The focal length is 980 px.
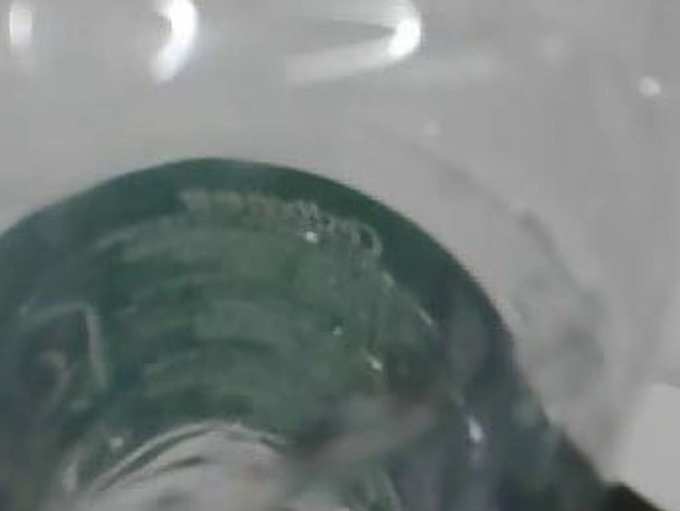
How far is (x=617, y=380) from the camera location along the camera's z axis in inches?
21.83

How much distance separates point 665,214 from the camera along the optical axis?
1.817 feet

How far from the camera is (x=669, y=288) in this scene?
570 mm

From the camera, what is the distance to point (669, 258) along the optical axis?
1.848 ft

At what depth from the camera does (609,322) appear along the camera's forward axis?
0.565 metres
